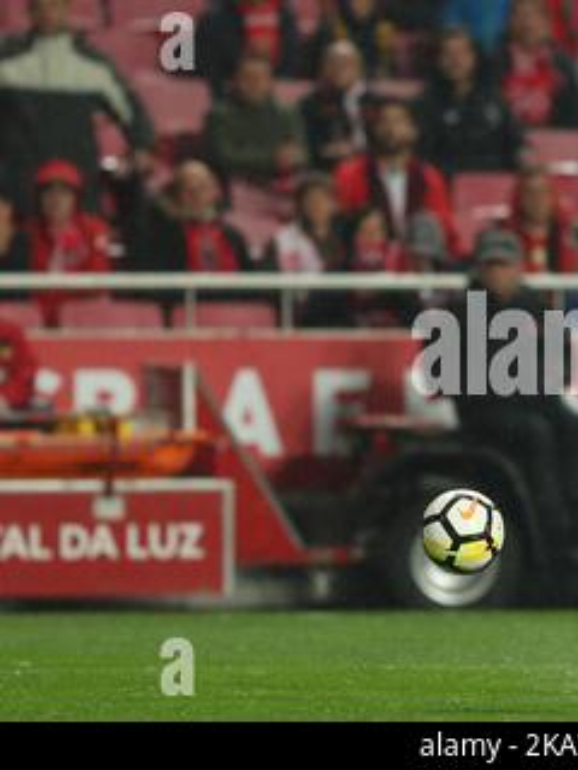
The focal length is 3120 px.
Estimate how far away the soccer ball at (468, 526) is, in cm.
1125.8
